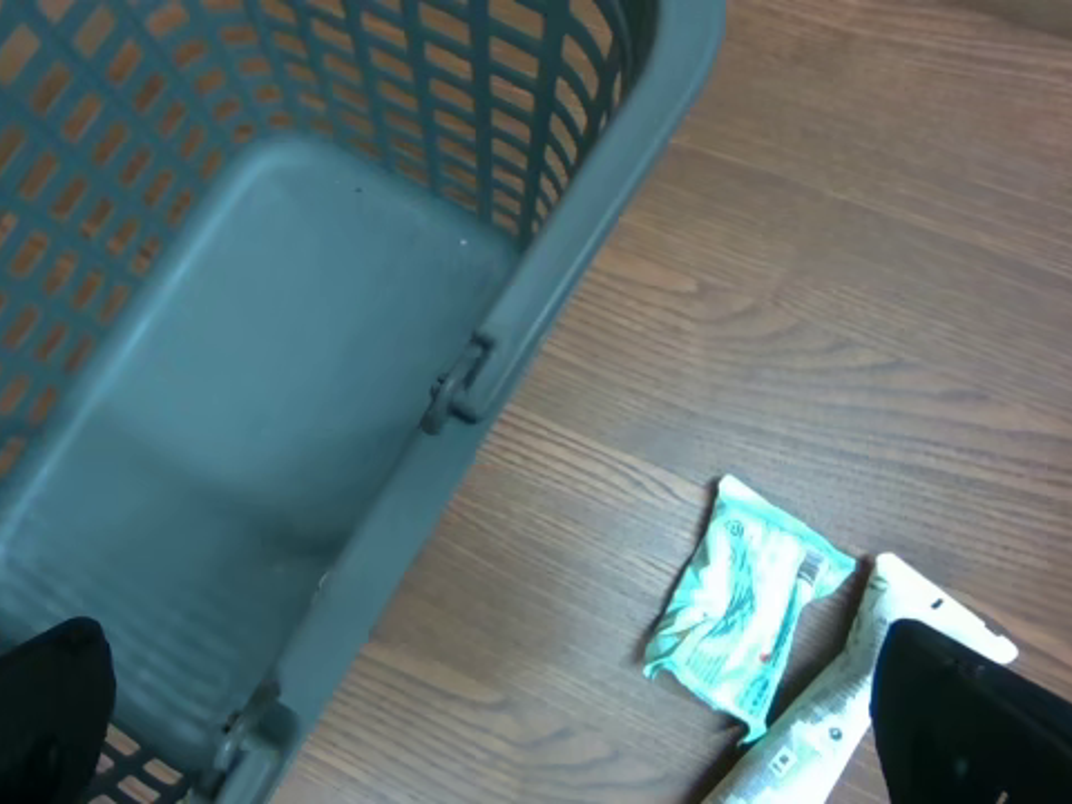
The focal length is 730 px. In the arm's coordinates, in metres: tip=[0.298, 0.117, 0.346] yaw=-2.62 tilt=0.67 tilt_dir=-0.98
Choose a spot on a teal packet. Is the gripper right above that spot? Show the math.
Teal packet: at (767, 566)
Spot straight below the gripper: (508, 585)
Offset right in the image ≈ 0.144 m
Offset up in the image ≈ 0.012 m
Image right, in the arm's axes = (cos(yaw), sin(yaw)) = (cos(-2.62), sin(-2.62)) = (-0.867, -0.498)
Image up, in the arm's axes = (-sin(yaw), cos(yaw)) = (0.498, -0.867)
Move = offset right × image right + offset up × image up = 0.144 × (-0.867, -0.498) + 0.012 × (0.498, -0.867) = (-0.119, -0.082) m
Target = tip + move = (0.298, 0.117) + (-0.119, -0.082) = (0.179, 0.035) m
Distance to move = √((-0.119)² + (-0.082)²) = 0.145 m
Lined up (within 0.02 m)? 0.145 ≥ 0.02, so no
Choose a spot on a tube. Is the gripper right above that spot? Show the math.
Tube: at (791, 767)
Spot straight below the gripper: (508, 585)
Offset right in the image ≈ 0.147 m
Offset up in the image ≈ -0.090 m
Image right, in the arm's axes = (cos(yaw), sin(yaw)) = (cos(-2.62), sin(-2.62)) = (-0.867, -0.498)
Image up, in the arm's axes = (-sin(yaw), cos(yaw)) = (0.498, -0.867)
Move = offset right × image right + offset up × image up = 0.147 × (-0.867, -0.498) + (-0.090) × (0.498, -0.867) = (-0.172, 0.005) m
Target = tip + move = (0.298, 0.117) + (-0.172, 0.005) = (0.126, 0.122) m
Distance to move = √((-0.172)² + 0.005²) = 0.172 m
Lined up (within 0.02 m)? 0.172 ≥ 0.02, so no
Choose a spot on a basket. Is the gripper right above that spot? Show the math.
Basket: at (179, 237)
Spot straight below the gripper: (508, 585)
Offset right in the image ≈ -0.212 m
Offset up in the image ≈ 0.215 m
Image right, in the arm's axes = (cos(yaw), sin(yaw)) = (cos(-2.62), sin(-2.62)) = (-0.867, -0.498)
Image up, in the arm's axes = (-sin(yaw), cos(yaw)) = (0.498, -0.867)
Move = offset right × image right + offset up × image up = -0.212 × (-0.867, -0.498) + 0.215 × (0.498, -0.867) = (0.291, -0.081) m
Target = tip + move = (0.298, 0.117) + (0.291, -0.081) = (0.589, 0.036) m
Distance to move = √(0.291² + (-0.081)²) = 0.302 m
Lined up (within 0.02 m)? 0.302 ≥ 0.02, so no
